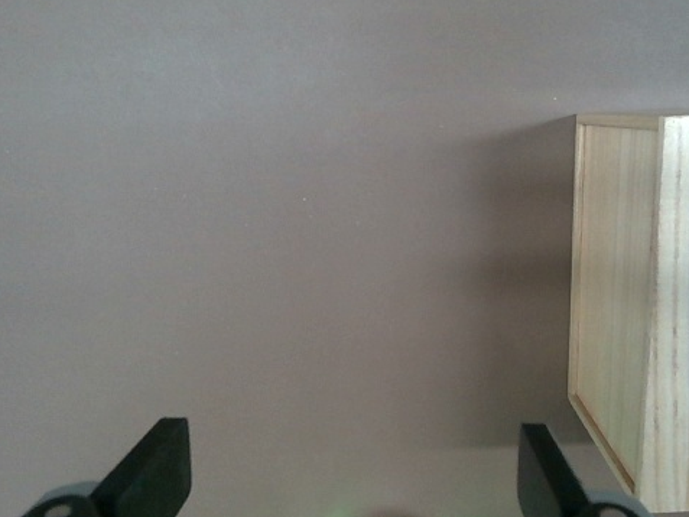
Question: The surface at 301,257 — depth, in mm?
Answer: Its depth is about 663 millimetres.

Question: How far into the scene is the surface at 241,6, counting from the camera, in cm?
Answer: It's about 59.9 centimetres away.

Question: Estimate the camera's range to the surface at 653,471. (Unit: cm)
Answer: Close to 46.3 centimetres.

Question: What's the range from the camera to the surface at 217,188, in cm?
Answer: I'd estimate 65.2 centimetres.

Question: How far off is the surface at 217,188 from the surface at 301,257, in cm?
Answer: Looks like 12.4 centimetres.

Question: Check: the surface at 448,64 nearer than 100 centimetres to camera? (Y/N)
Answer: Y

